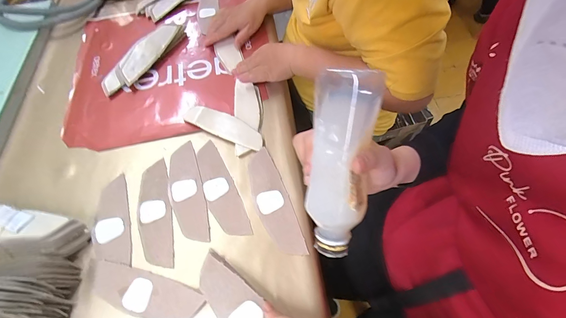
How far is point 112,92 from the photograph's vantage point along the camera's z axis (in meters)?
0.565

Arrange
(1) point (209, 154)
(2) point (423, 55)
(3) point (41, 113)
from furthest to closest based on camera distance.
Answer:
(3) point (41, 113), (1) point (209, 154), (2) point (423, 55)

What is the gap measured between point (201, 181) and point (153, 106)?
0.198 metres

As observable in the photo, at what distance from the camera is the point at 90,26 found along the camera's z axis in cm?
70.0

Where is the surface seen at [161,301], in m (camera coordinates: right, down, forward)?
(-0.160, 0.188, 0.386)

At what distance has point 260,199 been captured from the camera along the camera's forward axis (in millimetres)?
449

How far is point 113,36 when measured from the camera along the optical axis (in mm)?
703

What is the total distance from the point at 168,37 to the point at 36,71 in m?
0.282

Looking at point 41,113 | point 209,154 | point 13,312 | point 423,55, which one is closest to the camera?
point 13,312

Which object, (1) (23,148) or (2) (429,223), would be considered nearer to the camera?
(2) (429,223)

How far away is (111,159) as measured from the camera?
507 millimetres

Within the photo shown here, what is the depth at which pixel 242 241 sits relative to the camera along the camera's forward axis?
423 mm

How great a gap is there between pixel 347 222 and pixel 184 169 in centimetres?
31.8

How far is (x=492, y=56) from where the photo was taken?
264mm

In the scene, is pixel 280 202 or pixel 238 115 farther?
pixel 238 115

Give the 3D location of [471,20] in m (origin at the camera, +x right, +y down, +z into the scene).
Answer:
(0.998, -0.735, 1.552)

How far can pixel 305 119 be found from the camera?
2.564 ft

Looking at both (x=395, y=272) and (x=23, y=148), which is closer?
(x=395, y=272)

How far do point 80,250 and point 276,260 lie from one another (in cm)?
28.4

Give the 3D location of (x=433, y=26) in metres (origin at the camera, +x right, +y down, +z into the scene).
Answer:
(0.196, -0.172, 0.381)

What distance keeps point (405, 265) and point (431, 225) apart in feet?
0.228

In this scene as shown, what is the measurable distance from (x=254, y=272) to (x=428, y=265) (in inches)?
9.32

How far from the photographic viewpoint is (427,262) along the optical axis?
1.308ft
